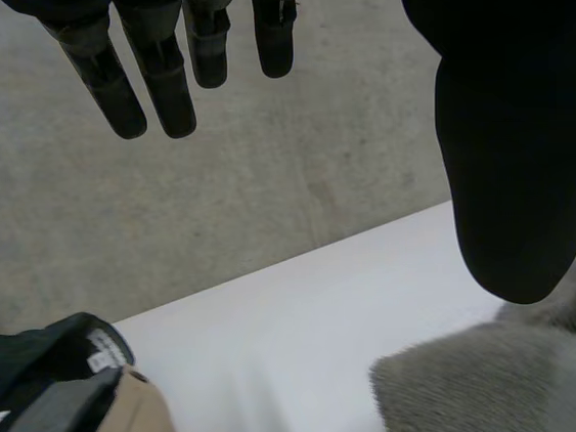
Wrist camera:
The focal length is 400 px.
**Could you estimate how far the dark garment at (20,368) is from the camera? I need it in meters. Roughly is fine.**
0.31 m

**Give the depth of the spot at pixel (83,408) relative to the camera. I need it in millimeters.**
283 mm

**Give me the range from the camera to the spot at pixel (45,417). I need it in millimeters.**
271 mm

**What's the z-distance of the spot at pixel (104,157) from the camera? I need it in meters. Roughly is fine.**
0.65 m

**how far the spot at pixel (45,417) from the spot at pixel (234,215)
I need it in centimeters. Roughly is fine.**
47 cm

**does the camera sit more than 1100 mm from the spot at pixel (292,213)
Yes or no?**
no

